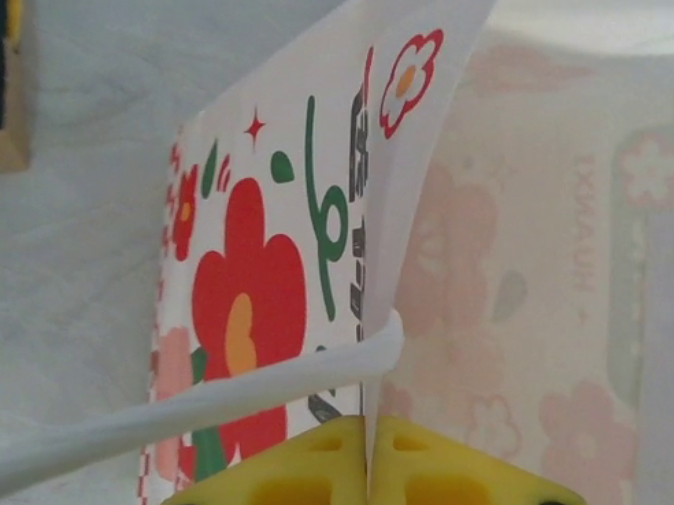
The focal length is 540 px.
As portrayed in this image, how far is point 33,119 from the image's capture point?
1.173 ft

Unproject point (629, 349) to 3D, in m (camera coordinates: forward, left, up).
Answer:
(0.193, -0.108, -0.036)

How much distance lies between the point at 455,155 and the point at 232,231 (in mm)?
93

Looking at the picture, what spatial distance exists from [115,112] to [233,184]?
281 millimetres

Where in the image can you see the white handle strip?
(137, 431)

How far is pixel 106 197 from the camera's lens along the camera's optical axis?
0.359m

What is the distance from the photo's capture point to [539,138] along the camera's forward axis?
190 mm

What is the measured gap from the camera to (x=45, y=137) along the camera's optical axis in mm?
357

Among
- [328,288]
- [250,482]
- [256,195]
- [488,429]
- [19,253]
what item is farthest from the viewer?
[19,253]

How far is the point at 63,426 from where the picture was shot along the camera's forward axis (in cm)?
32.2

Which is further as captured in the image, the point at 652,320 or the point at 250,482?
the point at 652,320

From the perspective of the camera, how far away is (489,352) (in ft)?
0.631

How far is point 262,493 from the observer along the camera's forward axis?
0.230 ft

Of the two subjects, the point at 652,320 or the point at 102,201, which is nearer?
the point at 652,320

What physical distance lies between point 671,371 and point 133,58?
0.380 metres

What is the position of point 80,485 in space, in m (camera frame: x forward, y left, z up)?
(0.315, 0.147, -0.133)

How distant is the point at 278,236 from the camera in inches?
4.38

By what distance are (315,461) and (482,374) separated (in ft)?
0.429
